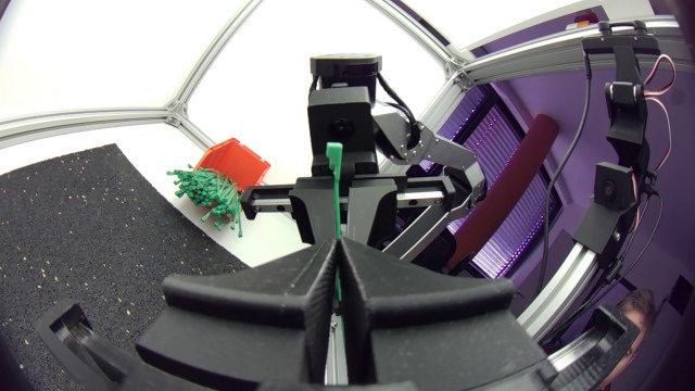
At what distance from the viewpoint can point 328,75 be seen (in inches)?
7.83

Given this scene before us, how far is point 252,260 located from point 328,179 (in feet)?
1.30

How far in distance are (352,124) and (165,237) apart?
378 millimetres

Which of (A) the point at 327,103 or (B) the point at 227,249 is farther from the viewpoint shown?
(B) the point at 227,249

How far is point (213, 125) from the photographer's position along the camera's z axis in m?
0.77

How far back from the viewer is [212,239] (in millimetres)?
431

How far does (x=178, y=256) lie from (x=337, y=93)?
0.36 meters

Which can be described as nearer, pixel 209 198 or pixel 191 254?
pixel 191 254

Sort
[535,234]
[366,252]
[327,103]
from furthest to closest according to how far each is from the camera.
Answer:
[535,234]
[327,103]
[366,252]

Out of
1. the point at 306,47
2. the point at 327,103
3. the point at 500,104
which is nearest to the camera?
the point at 327,103

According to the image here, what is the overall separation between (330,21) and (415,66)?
324mm

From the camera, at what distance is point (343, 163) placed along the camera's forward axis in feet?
0.57

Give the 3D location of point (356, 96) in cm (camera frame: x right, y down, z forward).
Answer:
(1.3, -5.5, 16.0)

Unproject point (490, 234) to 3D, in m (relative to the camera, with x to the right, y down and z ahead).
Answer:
(1.485, 0.553, 2.016)

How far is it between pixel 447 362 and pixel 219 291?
41 millimetres

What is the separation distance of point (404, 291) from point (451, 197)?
0.14 meters

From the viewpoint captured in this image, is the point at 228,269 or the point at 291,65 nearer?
the point at 228,269

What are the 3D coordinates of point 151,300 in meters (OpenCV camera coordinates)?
(-0.246, 0.164, 0.227)

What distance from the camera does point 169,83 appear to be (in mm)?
625

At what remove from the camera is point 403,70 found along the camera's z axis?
0.75 metres

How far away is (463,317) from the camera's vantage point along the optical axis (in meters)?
0.04

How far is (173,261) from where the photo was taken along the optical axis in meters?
0.32

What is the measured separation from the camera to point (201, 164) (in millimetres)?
481
